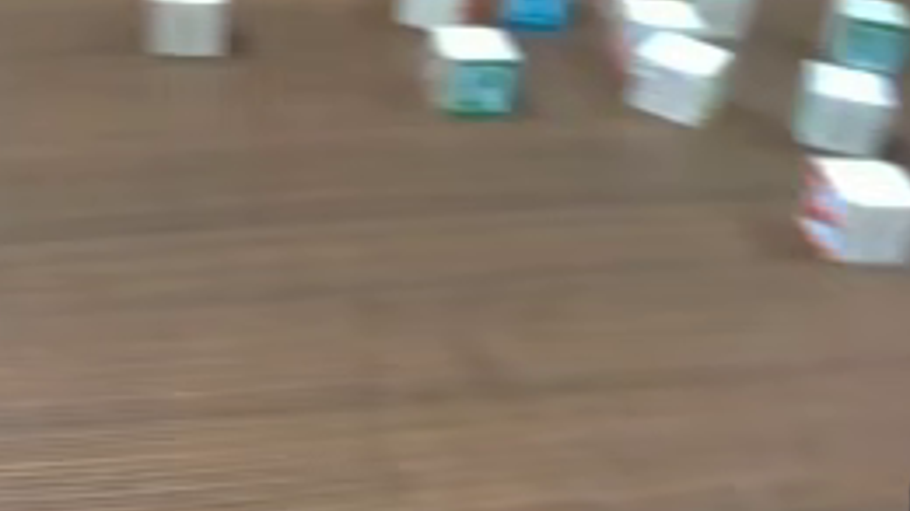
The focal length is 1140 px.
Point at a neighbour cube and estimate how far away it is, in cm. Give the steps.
Pixel: (474, 57)
Endpoints: (428, 70), (519, 70)
Size in the image = 519 − 428 = 91 px
True size ≈ 4.1 cm
Depth = focal length × true size / size in the image = 1140 × 4.1 / 91 = 51.4 cm
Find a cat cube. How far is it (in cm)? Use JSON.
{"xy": [869, 22], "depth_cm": 57.5}
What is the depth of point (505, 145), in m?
0.492
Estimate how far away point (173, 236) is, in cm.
41.8
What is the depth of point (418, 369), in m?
0.367
